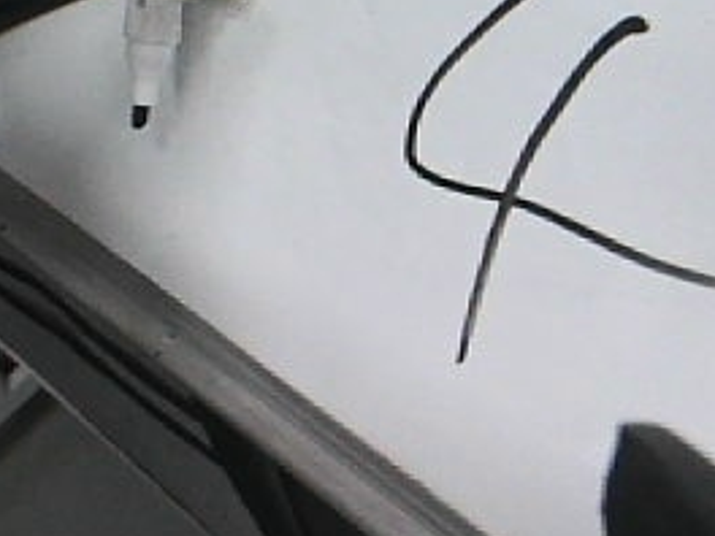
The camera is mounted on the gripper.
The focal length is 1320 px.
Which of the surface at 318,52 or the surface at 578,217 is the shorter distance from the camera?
The surface at 578,217
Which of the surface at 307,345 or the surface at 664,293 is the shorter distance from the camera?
The surface at 664,293
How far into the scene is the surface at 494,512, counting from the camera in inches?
12.4 in
